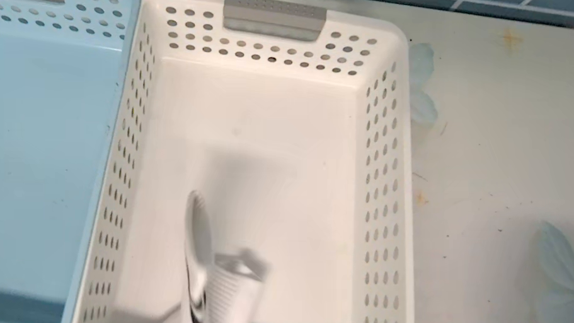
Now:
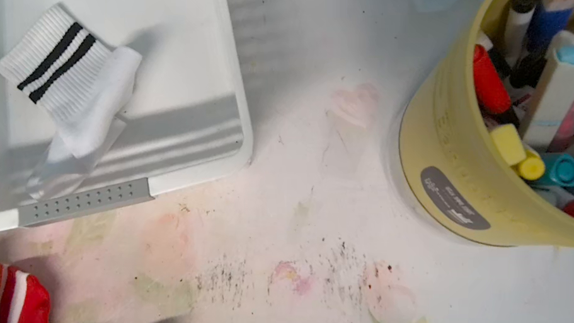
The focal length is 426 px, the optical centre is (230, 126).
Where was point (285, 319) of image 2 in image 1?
out of view
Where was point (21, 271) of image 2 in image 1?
out of view
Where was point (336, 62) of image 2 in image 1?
out of view
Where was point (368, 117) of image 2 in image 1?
out of view
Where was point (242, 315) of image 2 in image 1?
out of view
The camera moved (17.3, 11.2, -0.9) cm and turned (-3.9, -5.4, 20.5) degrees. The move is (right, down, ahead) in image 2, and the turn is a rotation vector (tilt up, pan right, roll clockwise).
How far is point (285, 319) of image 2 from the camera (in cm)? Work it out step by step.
Same point in image 1: out of view, so can't triangulate
Depth ~ 30.2 cm
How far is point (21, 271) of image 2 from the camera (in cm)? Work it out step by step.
Same point in image 1: out of view, so can't triangulate
Depth ~ 31.9 cm
